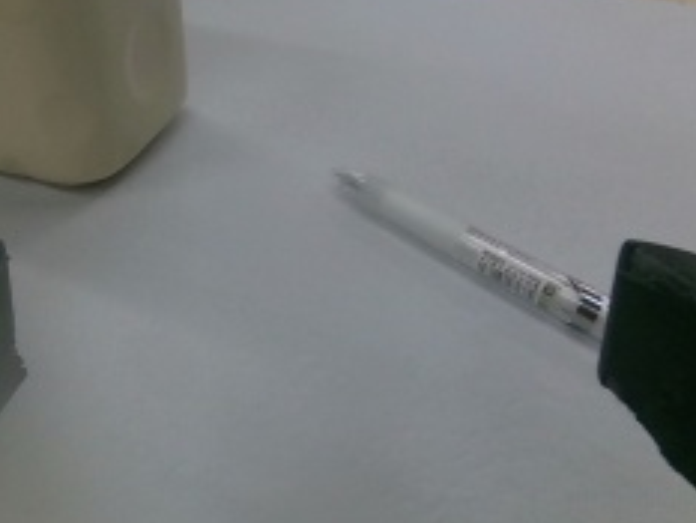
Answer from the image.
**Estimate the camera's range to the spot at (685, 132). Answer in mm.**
About 270 millimetres from the camera.

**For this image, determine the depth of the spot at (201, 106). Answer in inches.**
I'd estimate 10.6 inches.

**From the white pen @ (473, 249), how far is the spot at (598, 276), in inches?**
About 1.5 inches.

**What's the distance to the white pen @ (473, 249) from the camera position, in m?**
0.202 metres from the camera.

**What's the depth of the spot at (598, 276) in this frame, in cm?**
The depth is 20.7 centimetres.

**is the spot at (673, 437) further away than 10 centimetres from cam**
No

